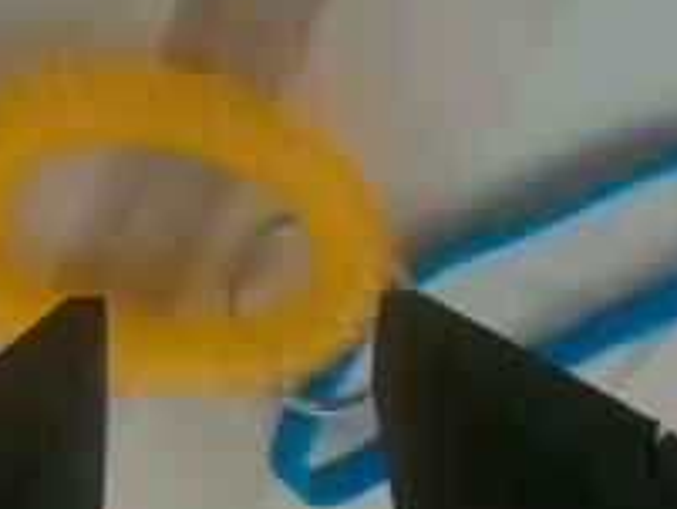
Please verify whether the lens is less than 4.5 cm from the spot at pixel (405, 301).

No.

Determine the distance from the spot at pixel (466, 197) to the spot at pixel (405, 301). (Unit: cm) Just the number.

4.6

If I'm looking through this camera, how far away is the spot at pixel (503, 439), in cm? Just the number.

8.1

In the actual world, the spot at pixel (227, 197) is how far from the spot at pixel (136, 342), in cm? Just the number.

2.2

